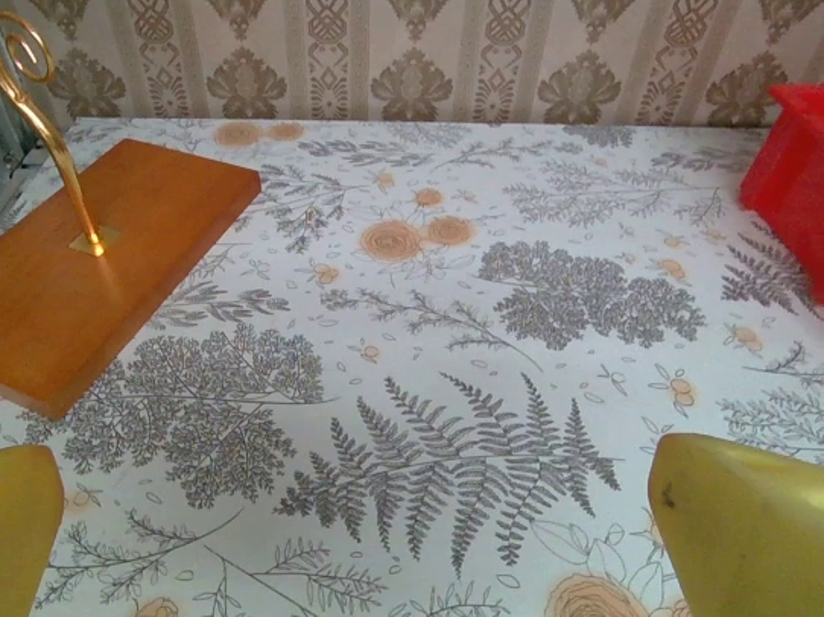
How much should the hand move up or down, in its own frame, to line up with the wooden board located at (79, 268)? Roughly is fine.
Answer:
down by 9 cm
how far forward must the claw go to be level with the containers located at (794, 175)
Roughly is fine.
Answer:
about 30 cm
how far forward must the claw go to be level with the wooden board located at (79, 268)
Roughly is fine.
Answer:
about 25 cm
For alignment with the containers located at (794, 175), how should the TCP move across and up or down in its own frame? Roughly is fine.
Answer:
right by 29 cm, down by 5 cm
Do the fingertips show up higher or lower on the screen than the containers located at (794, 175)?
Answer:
lower
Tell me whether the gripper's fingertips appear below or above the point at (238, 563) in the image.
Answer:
above
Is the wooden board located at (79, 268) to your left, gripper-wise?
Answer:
yes
